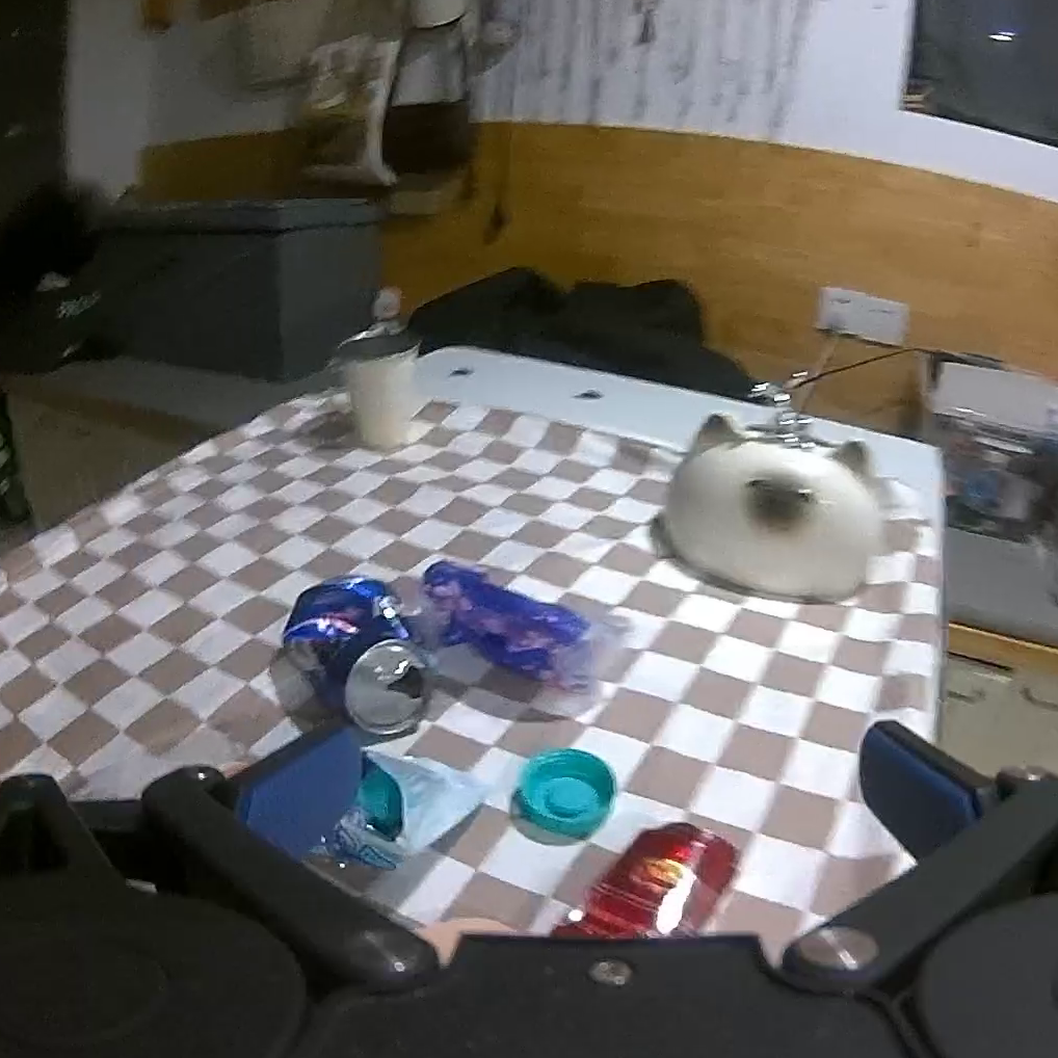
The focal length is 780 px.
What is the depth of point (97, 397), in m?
1.418
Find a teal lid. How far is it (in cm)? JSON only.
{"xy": [567, 789], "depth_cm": 38.5}
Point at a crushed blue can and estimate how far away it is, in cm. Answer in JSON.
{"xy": [348, 639], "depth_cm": 40.2}
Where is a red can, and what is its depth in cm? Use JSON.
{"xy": [671, 878], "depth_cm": 31.4}
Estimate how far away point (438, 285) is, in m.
1.664
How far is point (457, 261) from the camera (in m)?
1.625
